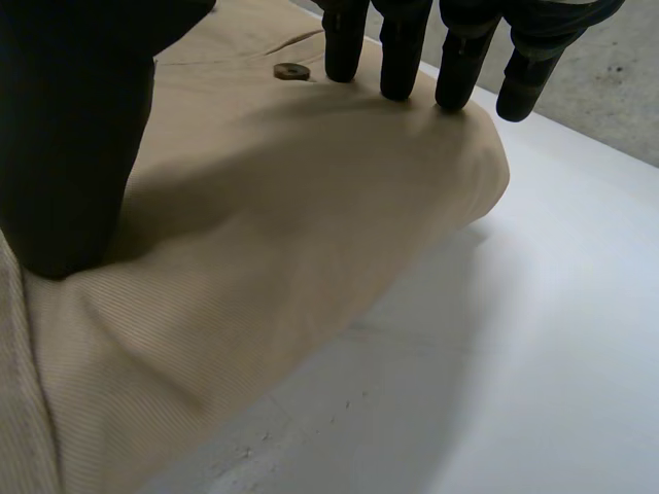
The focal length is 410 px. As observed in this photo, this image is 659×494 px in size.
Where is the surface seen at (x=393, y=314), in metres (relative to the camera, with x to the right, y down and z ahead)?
(0.027, 0.028, 0.160)

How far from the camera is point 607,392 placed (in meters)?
0.155

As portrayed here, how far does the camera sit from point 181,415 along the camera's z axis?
0.268 feet

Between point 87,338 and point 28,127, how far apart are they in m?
0.042

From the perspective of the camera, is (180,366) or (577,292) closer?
(180,366)

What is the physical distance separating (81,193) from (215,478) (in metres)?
0.073

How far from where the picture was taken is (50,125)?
63mm

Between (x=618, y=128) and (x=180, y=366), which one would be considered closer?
(x=180, y=366)

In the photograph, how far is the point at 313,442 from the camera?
0.365 ft

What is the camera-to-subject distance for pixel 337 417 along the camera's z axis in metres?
0.119

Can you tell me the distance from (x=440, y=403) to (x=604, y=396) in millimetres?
72

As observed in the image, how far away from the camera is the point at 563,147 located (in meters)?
0.424

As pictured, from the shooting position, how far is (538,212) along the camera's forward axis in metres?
0.271

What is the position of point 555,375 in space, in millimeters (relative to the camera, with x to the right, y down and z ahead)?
(89, 51, 155)

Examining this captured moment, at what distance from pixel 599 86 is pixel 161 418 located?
58.2 centimetres

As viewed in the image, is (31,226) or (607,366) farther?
(607,366)

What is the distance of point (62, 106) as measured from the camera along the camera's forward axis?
61 millimetres

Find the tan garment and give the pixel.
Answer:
[289, 207]

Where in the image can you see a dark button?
[291, 72]
